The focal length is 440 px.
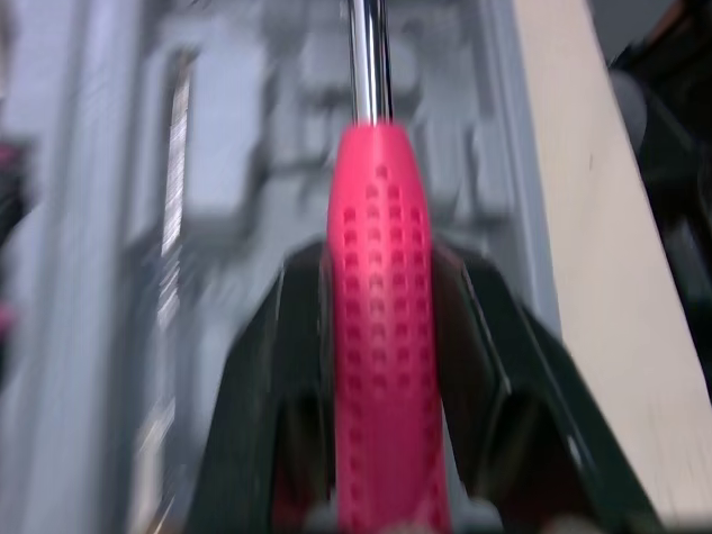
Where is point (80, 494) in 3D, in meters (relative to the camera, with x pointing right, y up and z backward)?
(-0.058, -0.047, -0.091)

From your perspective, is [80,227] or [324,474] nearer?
[324,474]

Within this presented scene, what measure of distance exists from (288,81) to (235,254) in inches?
1.96

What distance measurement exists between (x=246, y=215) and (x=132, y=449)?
2.33 inches

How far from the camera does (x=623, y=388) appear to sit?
0.13 m

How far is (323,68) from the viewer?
0.397 ft

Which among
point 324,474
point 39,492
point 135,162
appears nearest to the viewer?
point 324,474

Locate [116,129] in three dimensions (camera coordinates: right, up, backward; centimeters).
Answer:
(-6.0, 3.4, -10.9)

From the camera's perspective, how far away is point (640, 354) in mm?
130

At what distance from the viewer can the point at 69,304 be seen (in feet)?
0.31

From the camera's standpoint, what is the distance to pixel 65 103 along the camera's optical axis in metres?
0.11

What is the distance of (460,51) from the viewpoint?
0.14 m

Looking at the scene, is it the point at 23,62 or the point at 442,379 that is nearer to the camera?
the point at 442,379

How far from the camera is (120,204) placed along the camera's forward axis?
0.10 meters

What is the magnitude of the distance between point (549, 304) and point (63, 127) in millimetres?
130

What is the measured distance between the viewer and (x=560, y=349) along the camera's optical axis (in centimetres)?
6.2

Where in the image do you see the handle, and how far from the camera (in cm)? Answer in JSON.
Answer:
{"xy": [379, 335], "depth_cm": 7.9}

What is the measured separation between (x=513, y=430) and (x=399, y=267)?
1.34 inches
